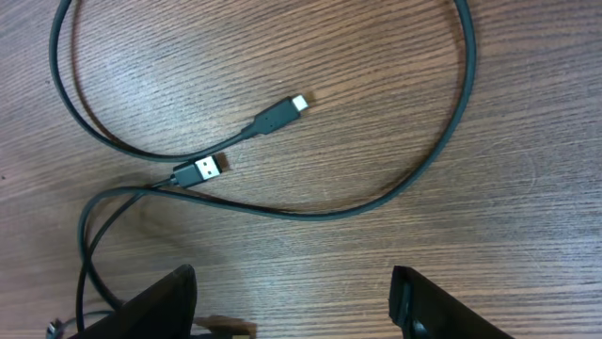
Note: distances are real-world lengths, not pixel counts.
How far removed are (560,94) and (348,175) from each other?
0.102 metres

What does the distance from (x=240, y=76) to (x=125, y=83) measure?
0.249 feet

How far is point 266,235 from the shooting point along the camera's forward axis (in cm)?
19.1

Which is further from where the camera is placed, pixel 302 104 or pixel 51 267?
pixel 51 267

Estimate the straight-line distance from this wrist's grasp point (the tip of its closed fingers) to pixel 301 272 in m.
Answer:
0.102

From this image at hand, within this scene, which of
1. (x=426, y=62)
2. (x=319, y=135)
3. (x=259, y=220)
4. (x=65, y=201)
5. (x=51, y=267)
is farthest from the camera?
(x=51, y=267)

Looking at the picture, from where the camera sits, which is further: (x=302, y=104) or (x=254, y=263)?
(x=254, y=263)

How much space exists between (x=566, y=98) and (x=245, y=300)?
21.1 centimetres

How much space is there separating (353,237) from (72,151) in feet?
0.647

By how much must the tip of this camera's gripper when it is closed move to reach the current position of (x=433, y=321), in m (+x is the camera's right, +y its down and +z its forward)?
(0.032, 0.001, -0.024)

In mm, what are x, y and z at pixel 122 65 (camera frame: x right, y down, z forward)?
(-105, -62, 182)

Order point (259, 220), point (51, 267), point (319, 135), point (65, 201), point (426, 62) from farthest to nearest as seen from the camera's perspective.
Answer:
point (51, 267) > point (65, 201) > point (259, 220) > point (319, 135) > point (426, 62)

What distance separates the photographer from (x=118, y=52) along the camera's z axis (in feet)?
0.591

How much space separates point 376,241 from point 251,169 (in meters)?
0.084

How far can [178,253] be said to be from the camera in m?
0.212

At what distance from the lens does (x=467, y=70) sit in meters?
0.139

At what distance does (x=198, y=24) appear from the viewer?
164 mm

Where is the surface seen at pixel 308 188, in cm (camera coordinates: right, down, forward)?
(0.6, 1.2, 17.6)

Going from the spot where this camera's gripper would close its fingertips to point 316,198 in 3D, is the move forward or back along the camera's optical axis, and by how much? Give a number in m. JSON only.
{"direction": "forward", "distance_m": 0.081}

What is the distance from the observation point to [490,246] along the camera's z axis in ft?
0.527

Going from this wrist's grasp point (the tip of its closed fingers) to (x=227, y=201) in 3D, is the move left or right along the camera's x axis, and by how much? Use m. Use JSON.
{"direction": "left", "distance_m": 0.044}

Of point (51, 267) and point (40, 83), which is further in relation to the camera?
point (51, 267)

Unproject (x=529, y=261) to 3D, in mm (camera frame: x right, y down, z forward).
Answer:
(121, 48, 158)

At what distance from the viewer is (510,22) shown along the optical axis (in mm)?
132

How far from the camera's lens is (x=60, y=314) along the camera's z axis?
261mm

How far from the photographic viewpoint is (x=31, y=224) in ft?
0.782

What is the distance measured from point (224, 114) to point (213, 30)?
4.5 cm
